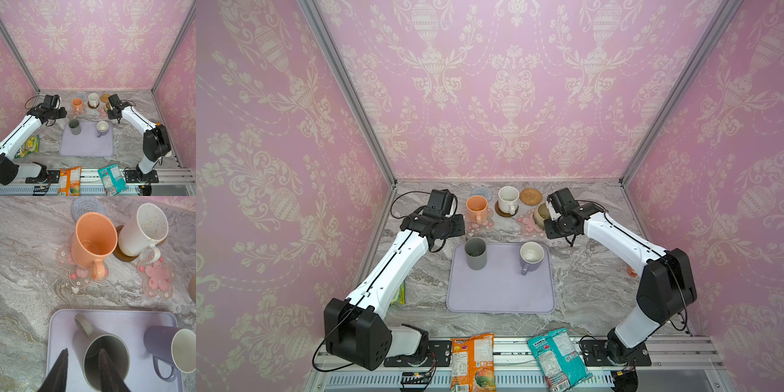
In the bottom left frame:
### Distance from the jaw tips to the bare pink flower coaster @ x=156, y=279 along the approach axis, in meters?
0.277 meters.

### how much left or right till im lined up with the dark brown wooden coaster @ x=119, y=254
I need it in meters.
Right: 0.111 meters.

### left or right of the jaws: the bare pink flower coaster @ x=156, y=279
Right.

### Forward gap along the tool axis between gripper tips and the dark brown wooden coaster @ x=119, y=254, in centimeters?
28.0 centimeters.

